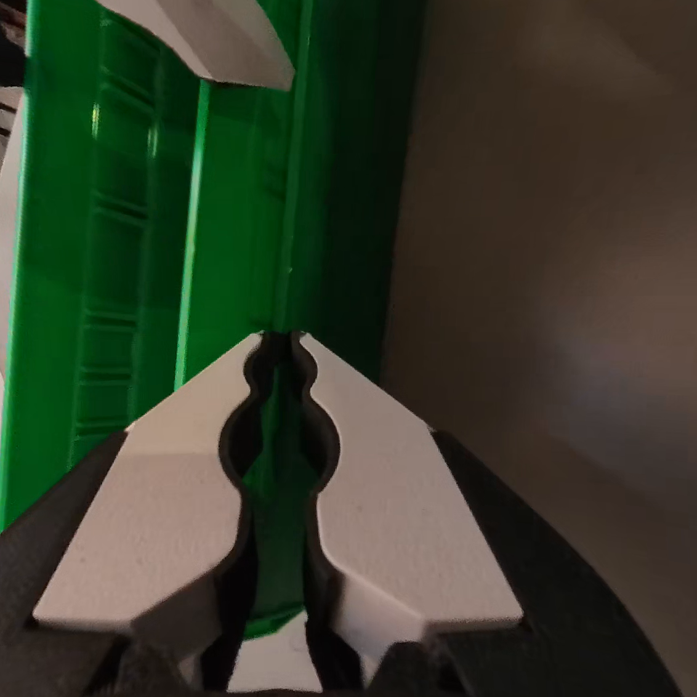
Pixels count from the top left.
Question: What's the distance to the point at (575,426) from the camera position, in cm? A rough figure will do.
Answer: about 19cm

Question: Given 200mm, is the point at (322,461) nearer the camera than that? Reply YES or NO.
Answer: YES

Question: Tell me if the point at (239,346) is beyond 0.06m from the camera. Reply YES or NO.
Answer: YES

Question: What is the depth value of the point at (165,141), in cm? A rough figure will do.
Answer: about 21cm

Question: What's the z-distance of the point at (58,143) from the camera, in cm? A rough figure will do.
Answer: about 18cm

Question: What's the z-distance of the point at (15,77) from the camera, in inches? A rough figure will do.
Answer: about 7in

